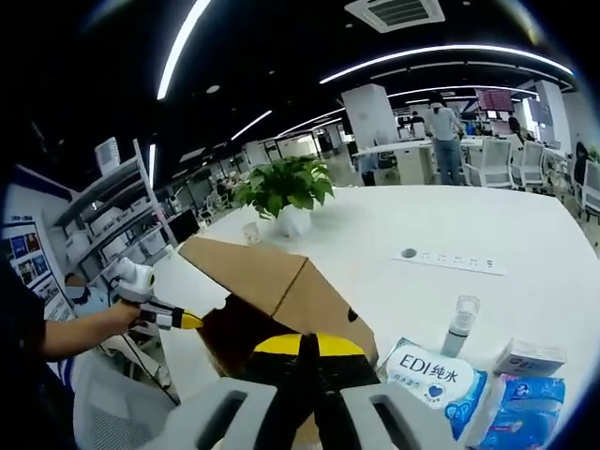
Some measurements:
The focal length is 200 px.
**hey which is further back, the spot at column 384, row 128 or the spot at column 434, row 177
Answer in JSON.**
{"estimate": "spot at column 384, row 128"}

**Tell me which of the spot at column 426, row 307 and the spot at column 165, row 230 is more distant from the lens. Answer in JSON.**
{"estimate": "spot at column 165, row 230"}

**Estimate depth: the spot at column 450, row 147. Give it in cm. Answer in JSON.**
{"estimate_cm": 188}

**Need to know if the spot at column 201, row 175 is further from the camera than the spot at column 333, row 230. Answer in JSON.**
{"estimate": true}

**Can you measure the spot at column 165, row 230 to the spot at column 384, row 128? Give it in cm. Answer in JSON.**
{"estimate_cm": 521}

